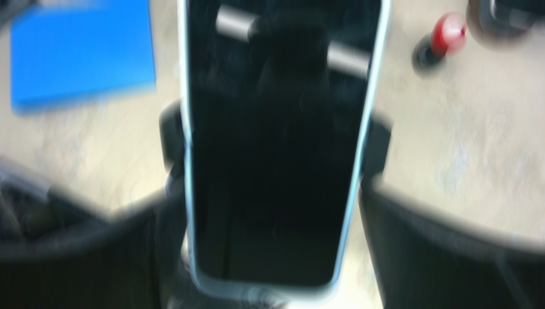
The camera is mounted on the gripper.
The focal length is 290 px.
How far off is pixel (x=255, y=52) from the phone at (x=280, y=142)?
4 cm.
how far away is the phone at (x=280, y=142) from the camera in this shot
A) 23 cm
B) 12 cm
B) 12 cm
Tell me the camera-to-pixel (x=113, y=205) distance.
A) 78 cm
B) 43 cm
B) 43 cm
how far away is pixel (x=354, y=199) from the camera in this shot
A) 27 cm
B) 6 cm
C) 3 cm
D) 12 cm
D) 12 cm
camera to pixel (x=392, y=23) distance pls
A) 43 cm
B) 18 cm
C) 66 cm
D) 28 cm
A) 43 cm
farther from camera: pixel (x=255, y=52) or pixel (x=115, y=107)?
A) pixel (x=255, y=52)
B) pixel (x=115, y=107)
B) pixel (x=115, y=107)
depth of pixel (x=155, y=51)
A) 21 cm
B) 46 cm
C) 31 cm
B) 46 cm
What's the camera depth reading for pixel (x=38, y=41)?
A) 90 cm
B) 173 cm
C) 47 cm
C) 47 cm
